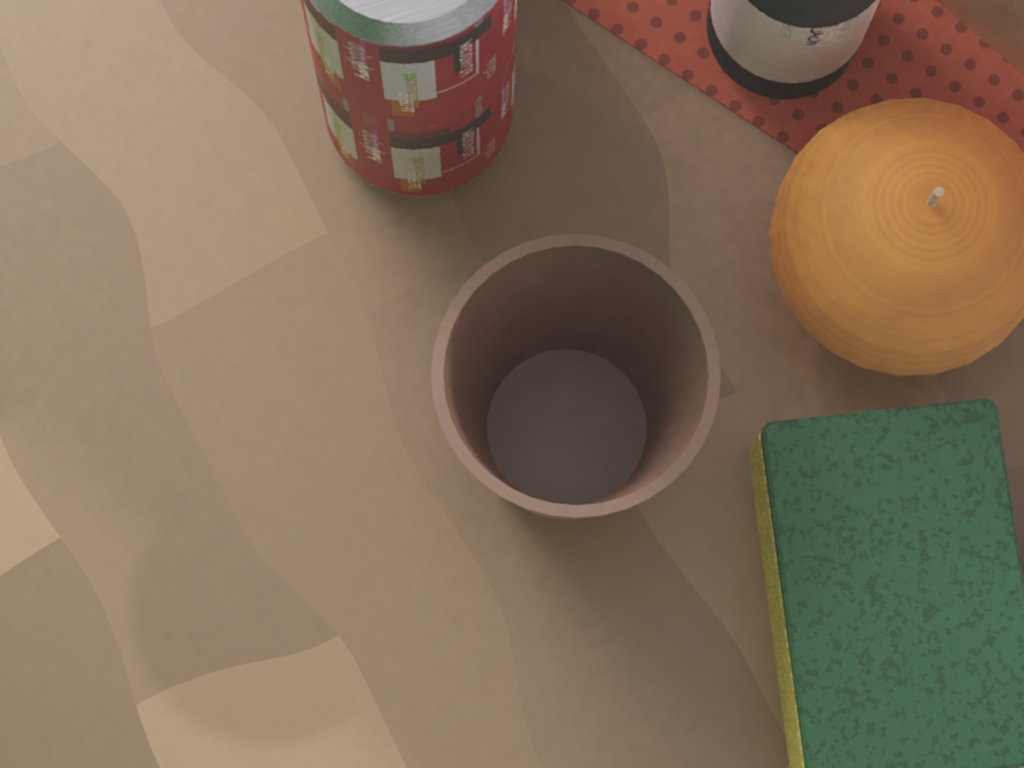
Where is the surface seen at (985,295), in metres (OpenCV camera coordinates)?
(0.120, -0.023, 0.631)

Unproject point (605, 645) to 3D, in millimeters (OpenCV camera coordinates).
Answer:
(25, 71, 672)

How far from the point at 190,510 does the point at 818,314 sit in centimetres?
17.9

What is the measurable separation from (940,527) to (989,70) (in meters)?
0.143

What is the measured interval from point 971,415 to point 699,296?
87 millimetres

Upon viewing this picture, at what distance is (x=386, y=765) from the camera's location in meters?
0.665

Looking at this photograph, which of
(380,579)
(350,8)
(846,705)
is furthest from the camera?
(380,579)

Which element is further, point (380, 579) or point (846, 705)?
point (380, 579)

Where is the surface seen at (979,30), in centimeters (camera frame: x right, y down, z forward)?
(13.2, -10.0, 70.3)

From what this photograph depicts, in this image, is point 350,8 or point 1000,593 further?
point 1000,593

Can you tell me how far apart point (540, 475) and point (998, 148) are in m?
0.150

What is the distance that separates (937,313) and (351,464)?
0.543 ft

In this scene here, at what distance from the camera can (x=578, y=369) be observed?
683 millimetres

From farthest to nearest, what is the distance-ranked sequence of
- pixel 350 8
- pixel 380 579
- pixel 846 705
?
pixel 380 579, pixel 846 705, pixel 350 8

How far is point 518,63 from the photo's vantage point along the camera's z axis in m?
0.705

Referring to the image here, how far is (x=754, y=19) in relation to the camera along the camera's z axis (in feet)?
2.139

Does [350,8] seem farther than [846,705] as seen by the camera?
No

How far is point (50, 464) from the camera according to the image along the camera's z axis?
68.0cm

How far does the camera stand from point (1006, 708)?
633 millimetres

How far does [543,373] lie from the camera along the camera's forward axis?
683 mm

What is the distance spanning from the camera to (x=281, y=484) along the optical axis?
68.0cm

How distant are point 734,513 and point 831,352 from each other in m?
0.053

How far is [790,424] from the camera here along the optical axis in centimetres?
64.7
